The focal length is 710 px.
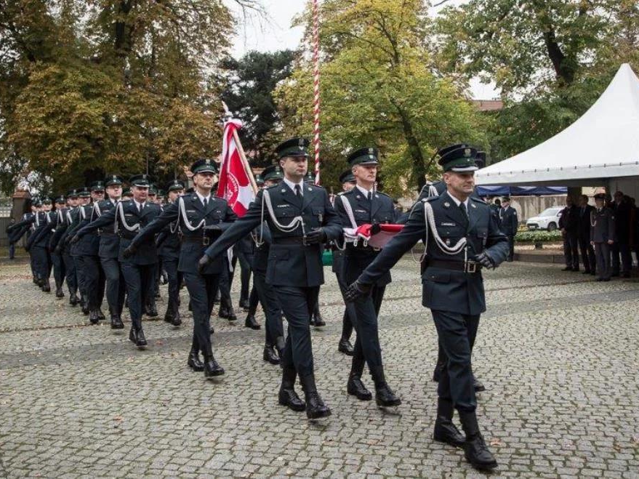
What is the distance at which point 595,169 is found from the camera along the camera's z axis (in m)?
15.1

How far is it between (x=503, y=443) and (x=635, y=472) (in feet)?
2.85

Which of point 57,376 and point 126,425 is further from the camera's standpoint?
point 57,376

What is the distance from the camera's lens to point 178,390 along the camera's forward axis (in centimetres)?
656

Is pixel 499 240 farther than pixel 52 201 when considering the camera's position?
No

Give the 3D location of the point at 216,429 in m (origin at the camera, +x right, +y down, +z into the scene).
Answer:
(-0.78, 1.43, 5.38)

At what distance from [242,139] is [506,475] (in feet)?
142

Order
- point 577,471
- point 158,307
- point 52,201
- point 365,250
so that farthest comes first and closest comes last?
1. point 52,201
2. point 158,307
3. point 365,250
4. point 577,471

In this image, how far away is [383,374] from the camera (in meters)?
5.91

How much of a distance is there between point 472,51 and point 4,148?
1932 centimetres

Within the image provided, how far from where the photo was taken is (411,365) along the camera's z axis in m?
7.40

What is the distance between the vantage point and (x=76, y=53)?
2915 centimetres

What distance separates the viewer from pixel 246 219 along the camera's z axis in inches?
238

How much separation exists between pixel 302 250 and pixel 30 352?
176 inches

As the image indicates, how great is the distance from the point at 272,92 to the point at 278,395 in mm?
33371

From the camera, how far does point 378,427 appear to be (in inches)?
212

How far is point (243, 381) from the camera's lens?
6908 millimetres

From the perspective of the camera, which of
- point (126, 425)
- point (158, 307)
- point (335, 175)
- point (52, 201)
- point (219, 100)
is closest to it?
point (126, 425)

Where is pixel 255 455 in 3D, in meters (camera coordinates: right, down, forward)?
(-0.43, 1.45, 4.81)

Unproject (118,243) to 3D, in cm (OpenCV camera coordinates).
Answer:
(-267, 6, 950)

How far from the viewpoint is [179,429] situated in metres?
5.40

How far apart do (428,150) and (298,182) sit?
84.2 ft
